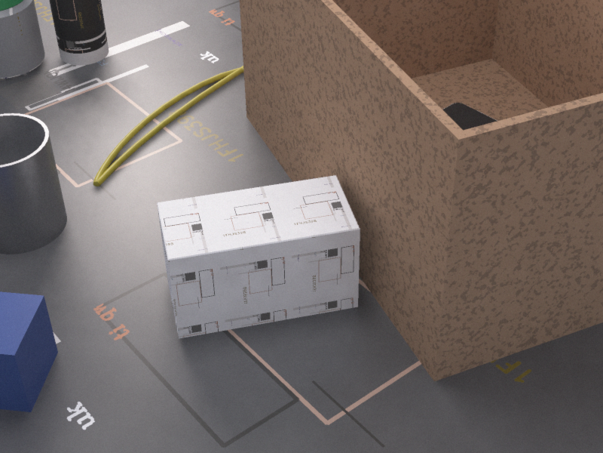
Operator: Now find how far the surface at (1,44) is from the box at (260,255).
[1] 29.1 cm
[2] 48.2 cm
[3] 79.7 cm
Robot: 2
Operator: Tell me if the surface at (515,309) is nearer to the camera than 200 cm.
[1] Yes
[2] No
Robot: 1
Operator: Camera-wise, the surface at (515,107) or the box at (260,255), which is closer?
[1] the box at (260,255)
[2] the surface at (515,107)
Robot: 1
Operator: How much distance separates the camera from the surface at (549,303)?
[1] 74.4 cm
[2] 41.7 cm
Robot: 1
